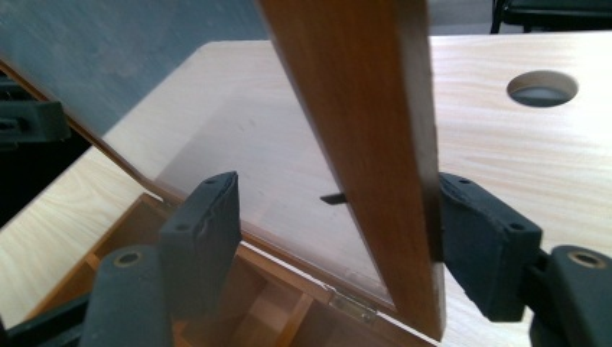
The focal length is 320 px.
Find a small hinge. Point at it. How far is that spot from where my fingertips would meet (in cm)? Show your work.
Where the fingertips would meet: at (330, 191), depth ≈ 11.2 cm
Small hinge: at (347, 304), depth ≈ 16.7 cm
Forward = object depth − fingertip depth = 16.7 − 11.2 = 5.5 cm
Right of the fingertips ≈ 1.3 cm
Down from the fingertips ≈ 6.3 cm
Distance = √(forward² + right² + down²) = √(5.5² + 1.3² + 6.3²) = 8.5 cm
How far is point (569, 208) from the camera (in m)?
0.202
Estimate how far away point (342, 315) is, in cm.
16.9
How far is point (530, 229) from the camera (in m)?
0.066
